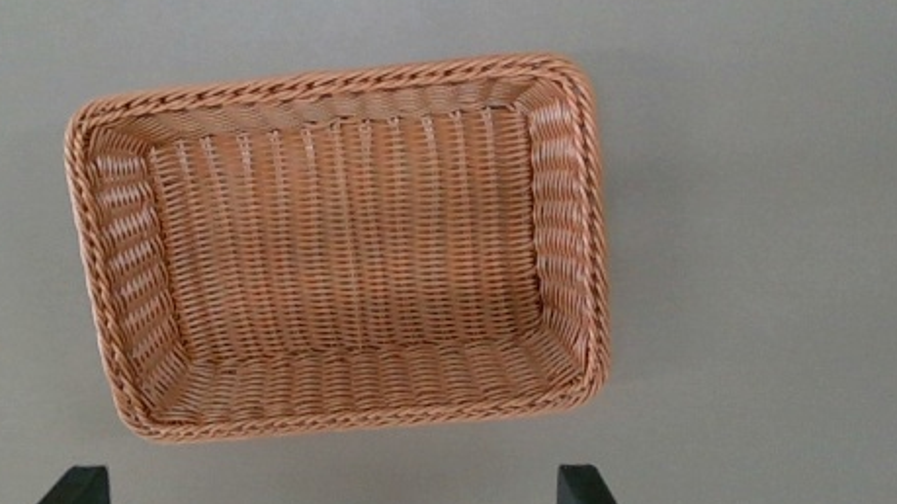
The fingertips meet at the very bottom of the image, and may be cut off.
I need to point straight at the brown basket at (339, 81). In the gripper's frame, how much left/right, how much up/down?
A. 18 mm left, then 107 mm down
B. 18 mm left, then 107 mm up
B.
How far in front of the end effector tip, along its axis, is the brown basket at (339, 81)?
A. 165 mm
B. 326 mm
B.
